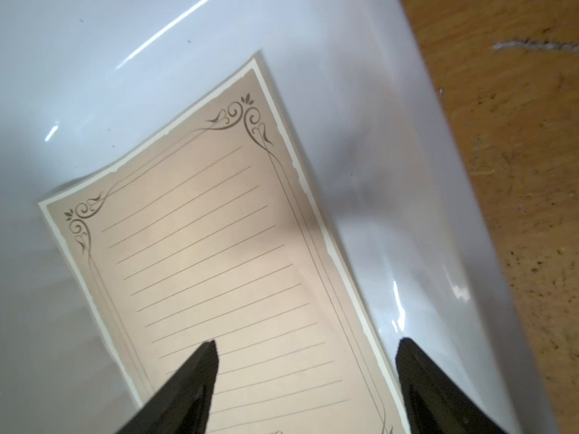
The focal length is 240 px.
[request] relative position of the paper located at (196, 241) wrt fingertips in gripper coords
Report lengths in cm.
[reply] 6.9 cm left, 0.3 cm up and 7.0 cm forward
